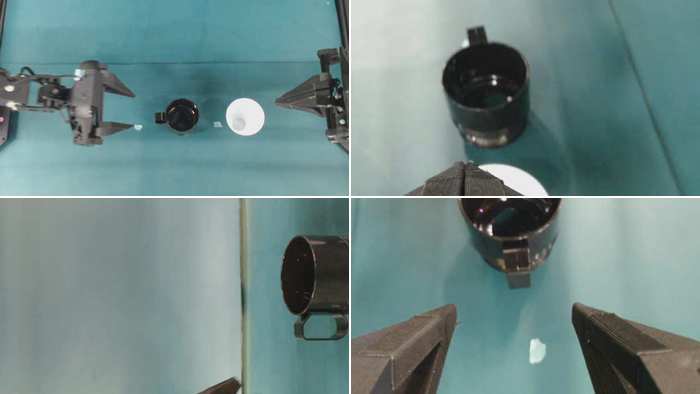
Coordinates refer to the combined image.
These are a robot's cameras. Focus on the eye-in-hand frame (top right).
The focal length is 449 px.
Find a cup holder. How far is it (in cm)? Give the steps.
Location: (486, 94)
Edge pixels: (483, 27), (488, 147)
Size in pixels = √((488 - 483)² + (147 - 27)²) = 120 px
Real size ≈ 10.5 cm
Depth = focal length × real size / size in pixels = 449 × 10.5 / 120 = 39.3 cm
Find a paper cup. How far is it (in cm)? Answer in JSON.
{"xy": [531, 187], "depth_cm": 30.1}
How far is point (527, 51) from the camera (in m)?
0.44
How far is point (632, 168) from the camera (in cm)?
36.7
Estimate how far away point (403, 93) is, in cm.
43.8
